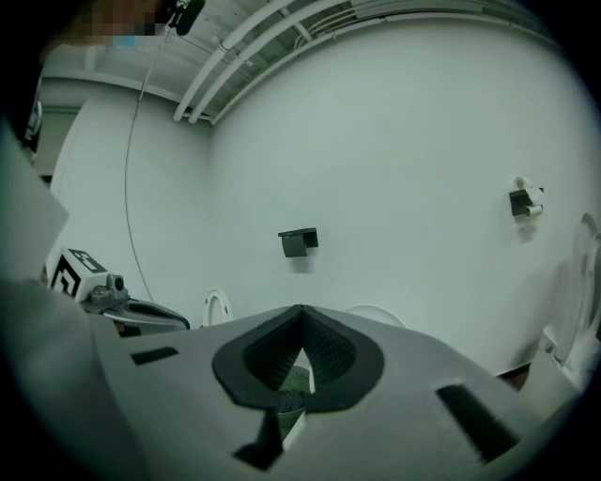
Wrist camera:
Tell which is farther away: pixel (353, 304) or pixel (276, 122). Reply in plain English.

Farther: pixel (276, 122)

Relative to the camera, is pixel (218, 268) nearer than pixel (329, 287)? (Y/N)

N

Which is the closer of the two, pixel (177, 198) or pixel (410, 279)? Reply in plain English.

Pixel (410, 279) is the nearer one.

